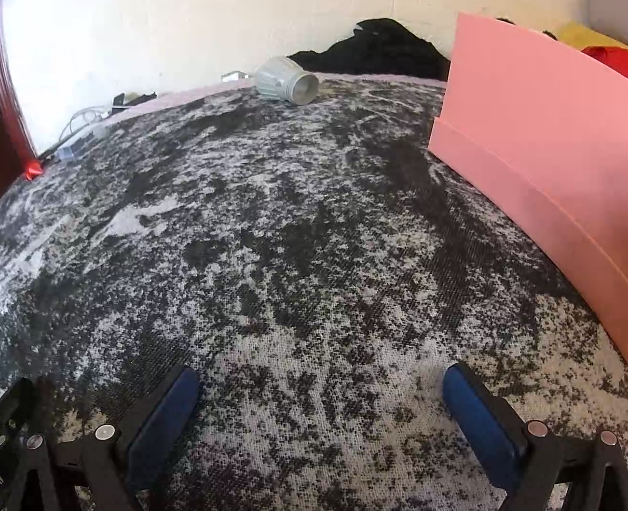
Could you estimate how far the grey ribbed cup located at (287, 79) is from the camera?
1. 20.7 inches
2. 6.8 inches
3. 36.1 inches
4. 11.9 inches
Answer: 4
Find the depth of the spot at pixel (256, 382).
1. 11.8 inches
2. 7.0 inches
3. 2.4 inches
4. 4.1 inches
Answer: 4
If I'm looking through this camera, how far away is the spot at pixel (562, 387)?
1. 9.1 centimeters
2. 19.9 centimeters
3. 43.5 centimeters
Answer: 1
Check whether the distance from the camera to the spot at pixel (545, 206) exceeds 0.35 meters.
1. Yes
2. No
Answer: 2
